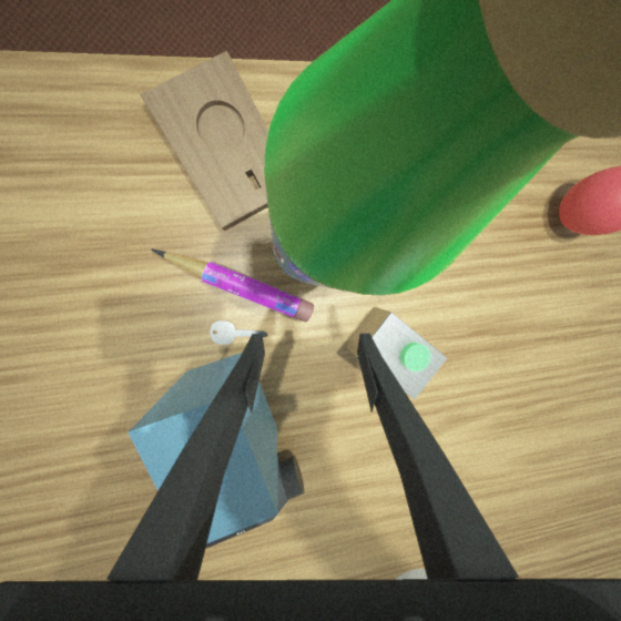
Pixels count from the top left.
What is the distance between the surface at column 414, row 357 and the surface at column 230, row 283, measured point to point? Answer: 16.0 cm
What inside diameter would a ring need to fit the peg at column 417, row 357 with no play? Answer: 2.3 cm
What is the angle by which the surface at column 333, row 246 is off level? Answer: 61°
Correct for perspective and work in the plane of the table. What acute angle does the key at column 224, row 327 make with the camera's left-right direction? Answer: 6°
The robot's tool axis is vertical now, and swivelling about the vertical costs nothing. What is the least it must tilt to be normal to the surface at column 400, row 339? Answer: 1°
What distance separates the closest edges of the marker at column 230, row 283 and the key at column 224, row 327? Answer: 2.3 cm
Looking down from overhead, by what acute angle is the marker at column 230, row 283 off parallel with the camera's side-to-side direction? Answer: 23°
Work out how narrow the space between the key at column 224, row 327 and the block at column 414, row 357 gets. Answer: 7.3 cm
